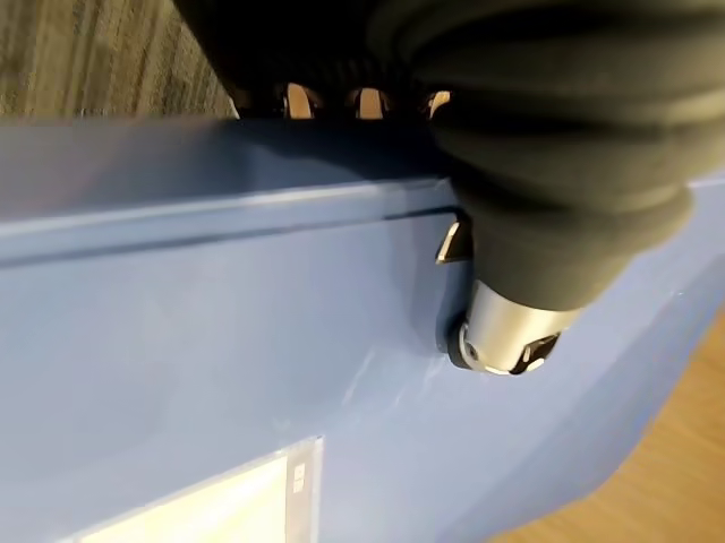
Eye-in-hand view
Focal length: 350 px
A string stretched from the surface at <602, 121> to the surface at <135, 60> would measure 69.0 centimetres.
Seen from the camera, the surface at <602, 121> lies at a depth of 4.8 centimetres.
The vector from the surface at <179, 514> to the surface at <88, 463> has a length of 3.1 centimetres.
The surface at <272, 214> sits 6.5 centimetres from the camera.
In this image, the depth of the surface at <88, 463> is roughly 7.8 centimetres.
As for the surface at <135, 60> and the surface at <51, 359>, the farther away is the surface at <135, 60>.
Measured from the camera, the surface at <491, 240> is 6.9 centimetres away.
